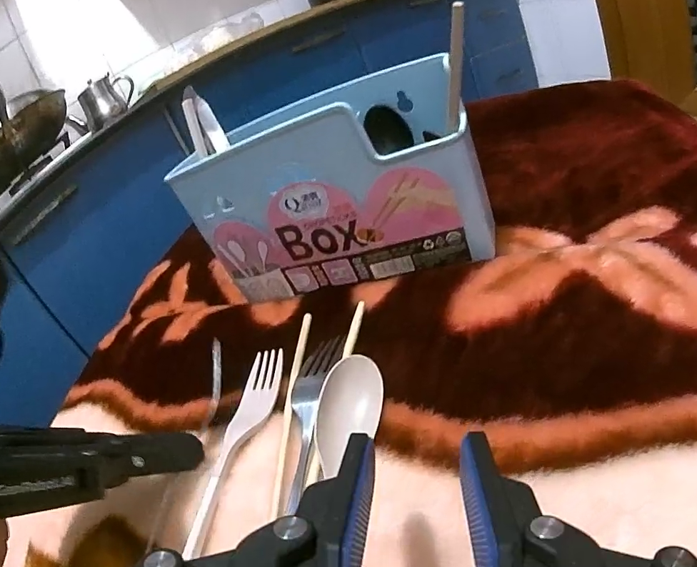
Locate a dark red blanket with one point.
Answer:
(613, 239)

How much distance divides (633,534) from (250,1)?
155.3 cm

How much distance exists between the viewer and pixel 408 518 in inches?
5.50

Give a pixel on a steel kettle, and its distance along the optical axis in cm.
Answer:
(104,101), 95.3 cm

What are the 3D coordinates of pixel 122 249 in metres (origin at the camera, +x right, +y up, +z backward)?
(-0.416, 0.071, -0.728)

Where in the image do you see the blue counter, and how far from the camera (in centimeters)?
[342, 46], 90.4 centimeters

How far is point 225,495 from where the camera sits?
185 mm

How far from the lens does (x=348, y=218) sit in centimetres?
24.7

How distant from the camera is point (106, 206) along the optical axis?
691 millimetres

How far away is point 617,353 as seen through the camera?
0.502 ft

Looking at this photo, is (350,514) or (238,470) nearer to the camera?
(350,514)

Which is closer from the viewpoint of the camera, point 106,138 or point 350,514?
point 350,514

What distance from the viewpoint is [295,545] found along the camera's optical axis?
2.76 inches

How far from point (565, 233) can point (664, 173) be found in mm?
88

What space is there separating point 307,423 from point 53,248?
2.257 ft

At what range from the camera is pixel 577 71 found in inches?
49.53

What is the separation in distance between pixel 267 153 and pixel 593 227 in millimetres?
203

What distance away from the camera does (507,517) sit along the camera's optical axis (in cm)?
7.5

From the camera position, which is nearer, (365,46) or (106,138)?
(106,138)

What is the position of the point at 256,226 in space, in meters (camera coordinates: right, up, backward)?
(-0.057, 0.036, -0.266)
